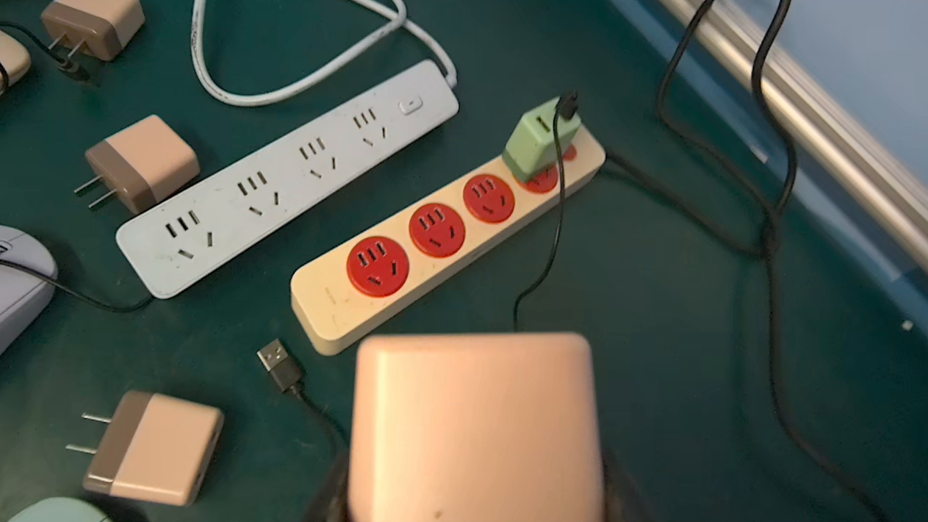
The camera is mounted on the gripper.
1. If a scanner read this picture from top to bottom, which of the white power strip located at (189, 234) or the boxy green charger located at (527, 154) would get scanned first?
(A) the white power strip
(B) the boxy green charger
(B) the boxy green charger
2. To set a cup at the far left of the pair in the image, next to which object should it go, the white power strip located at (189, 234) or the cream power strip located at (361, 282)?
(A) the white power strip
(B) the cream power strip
(A) the white power strip
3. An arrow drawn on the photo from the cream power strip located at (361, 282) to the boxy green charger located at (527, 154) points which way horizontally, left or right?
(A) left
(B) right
(B) right
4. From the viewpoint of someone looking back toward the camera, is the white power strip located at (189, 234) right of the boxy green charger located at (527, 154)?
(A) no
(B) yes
(B) yes
